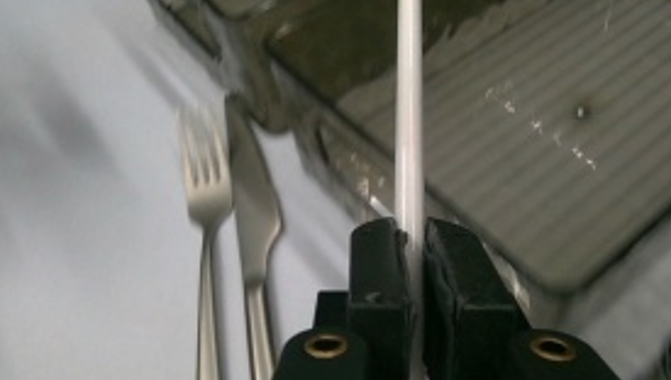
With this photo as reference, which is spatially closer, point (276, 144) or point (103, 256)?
point (103, 256)

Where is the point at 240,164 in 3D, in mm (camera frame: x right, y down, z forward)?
(-49, -13, 276)

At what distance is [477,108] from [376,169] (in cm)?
11.7

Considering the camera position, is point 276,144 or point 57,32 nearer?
point 276,144

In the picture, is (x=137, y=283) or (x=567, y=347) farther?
(x=137, y=283)

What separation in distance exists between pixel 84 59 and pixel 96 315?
0.624 feet

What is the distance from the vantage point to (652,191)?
23.6cm

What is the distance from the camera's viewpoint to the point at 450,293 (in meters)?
0.077

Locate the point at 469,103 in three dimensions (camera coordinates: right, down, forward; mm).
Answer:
(72, -46, 283)

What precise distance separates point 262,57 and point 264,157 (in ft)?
0.185

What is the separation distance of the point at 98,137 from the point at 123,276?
0.323 feet

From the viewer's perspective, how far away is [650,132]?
0.256 metres

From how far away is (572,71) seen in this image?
28.8cm

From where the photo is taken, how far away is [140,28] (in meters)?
0.367

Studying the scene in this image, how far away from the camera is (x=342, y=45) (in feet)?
0.877

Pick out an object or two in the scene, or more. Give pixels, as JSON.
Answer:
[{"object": "white chopstick", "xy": [406, 76]}]

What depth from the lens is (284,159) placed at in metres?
0.279

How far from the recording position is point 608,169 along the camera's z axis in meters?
0.246
